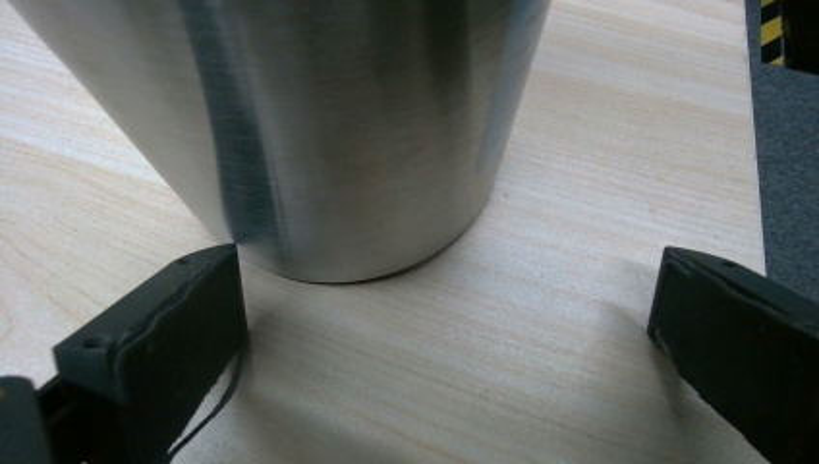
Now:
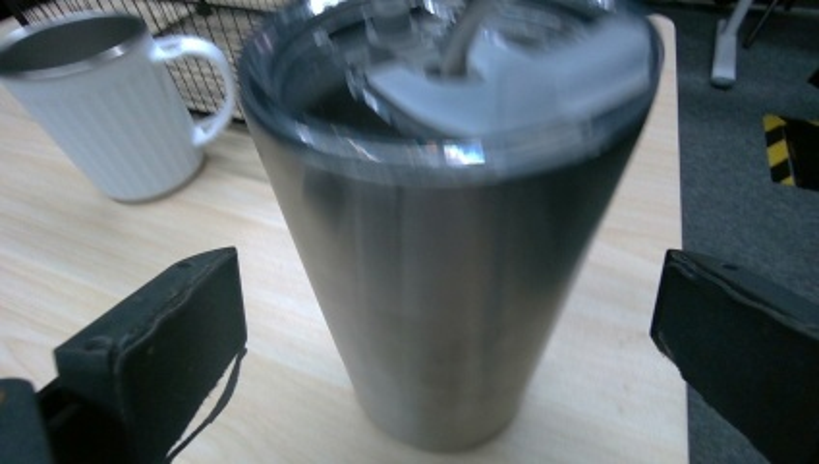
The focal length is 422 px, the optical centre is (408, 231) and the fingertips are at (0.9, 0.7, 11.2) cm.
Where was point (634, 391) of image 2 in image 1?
[674, 182]
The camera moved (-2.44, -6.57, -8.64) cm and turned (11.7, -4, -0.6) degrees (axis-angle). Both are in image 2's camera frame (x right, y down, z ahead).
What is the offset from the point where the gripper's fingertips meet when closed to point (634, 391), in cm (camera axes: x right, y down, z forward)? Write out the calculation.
Same point in image 1: (674, 182)
Lens distortion: small
Corrected for the turn = (674, 182) rotated by (-11.7, 4, 0.6) degrees = (717, 271)
Disparity in y = 271 - 391 = -120 px
Pixels from centre = 271 - 231 = 40 px
Depth = (focal length · move down - pixels from centre · move ahead) / disparity = (422 · (-6.57) - 40 · (-8.64)) / (-120) = (-2772.54 - (-345.6)) / (-120) = -2426.94 / (-120) = 20.2 cm
Right of the camera = (x - centre x) · depth / focal length = (634 - 408) · 20.2 / 422 = 10.8 cm
Down from the camera = (y - centre y) · depth / focal length = (391 - 231) · 20.2 / 422 = 7.7 cm
From the fingertips = (right, down, depth) - fingertips = (10.8, 7.7, 20.2) - (0.9, 0.7, 11.2) = (9.9, 7.0, 9.0) cm
Between the fingers? no
